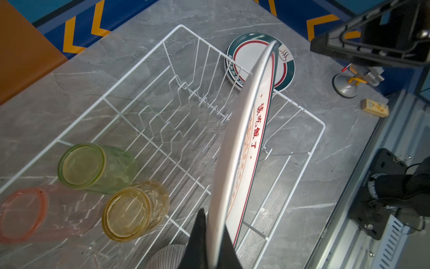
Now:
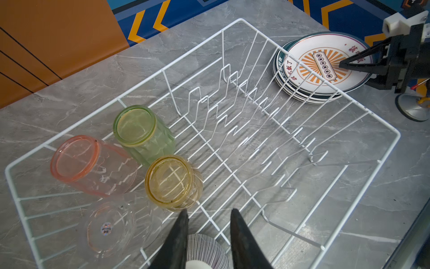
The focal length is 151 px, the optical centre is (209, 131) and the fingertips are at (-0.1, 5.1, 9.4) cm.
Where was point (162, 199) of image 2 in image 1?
[122, 234]
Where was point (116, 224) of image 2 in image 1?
out of view
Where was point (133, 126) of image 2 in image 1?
[80, 167]
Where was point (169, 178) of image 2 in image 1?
[126, 212]
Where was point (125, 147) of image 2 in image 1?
[76, 189]
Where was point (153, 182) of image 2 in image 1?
[111, 220]
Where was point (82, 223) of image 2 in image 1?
out of view
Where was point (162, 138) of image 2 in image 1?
[117, 168]
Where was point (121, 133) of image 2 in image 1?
[68, 176]
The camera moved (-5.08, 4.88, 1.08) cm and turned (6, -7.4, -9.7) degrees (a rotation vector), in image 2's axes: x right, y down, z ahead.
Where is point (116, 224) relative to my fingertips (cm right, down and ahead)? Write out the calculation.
In image 1: out of view, so can't triangulate
Estimated depth ≈ 18.0 cm
Right of the camera ≈ -11.1 cm
Down from the camera ≈ 10.3 cm
Offset = (right, down, depth) - fingertips = (-11.1, 10.3, 18.0) - (-0.1, 5.1, 9.4) = (-11.0, 5.2, 8.6) cm
Would closing now pinch that exact spot? no
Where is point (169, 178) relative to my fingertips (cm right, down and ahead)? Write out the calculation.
In image 1: (126, 212)
Lens distortion: small
Corrected for the turn = (126, 212) rotated by (-6, 7.4, 9.7) degrees = (133, 213)
Parallax in x = 133 - 169 = -36 px
Pixels from centre = 133 - 209 = -76 px
Depth = (focal length * move right - pixels from centre * move ahead) / parallax = (151 * (-5.08) - (-76) * 1.08) / (-36) = (-767.08 - (-82.08)) / (-36) = -685 / (-36) = 19.0 cm
Right of the camera ≈ -5.1 cm
Down from the camera ≈ 5.4 cm
Offset = (right, down, depth) - fingertips = (-5.1, 5.4, 19.0) - (-0.1, 5.1, 9.4) = (-5.0, 0.3, 9.6) cm
Would closing now pinch that exact spot? no
